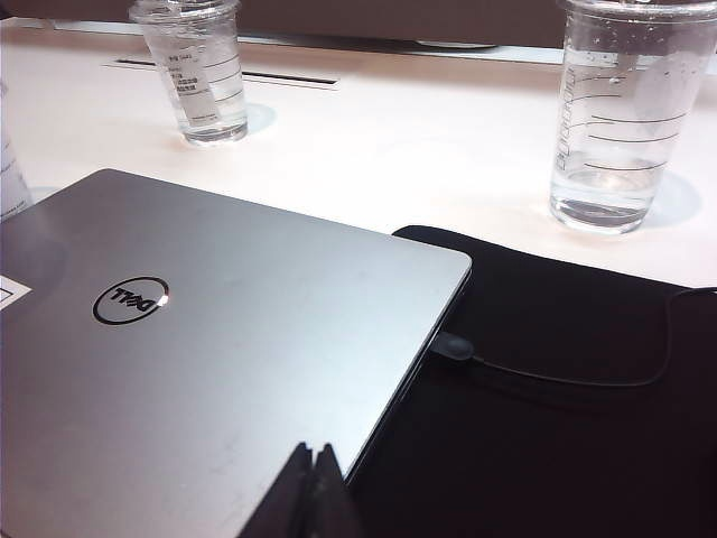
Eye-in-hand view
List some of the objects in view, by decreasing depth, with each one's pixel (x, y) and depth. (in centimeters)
clear plastic cup: [193, 45]; 44.2 cm
clear plastic cup: [16, 196]; 37.0 cm
clear plastic cup: [633, 73]; 27.9 cm
silver Dell laptop: [167, 349]; 24.9 cm
black USB cable: [458, 349]; 24.7 cm
black desk mat: [477, 451]; 21.7 cm

